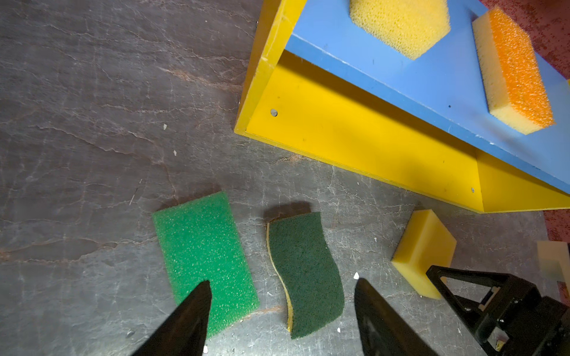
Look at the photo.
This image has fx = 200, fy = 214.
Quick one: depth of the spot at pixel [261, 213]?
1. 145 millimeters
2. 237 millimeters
2
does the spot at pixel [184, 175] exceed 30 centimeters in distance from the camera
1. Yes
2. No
2
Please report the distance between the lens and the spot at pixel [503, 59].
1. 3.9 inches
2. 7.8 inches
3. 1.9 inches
2
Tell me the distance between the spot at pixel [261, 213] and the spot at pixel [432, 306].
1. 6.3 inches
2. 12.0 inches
2
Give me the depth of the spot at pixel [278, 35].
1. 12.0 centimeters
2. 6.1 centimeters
1
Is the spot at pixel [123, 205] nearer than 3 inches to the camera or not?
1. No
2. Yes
1
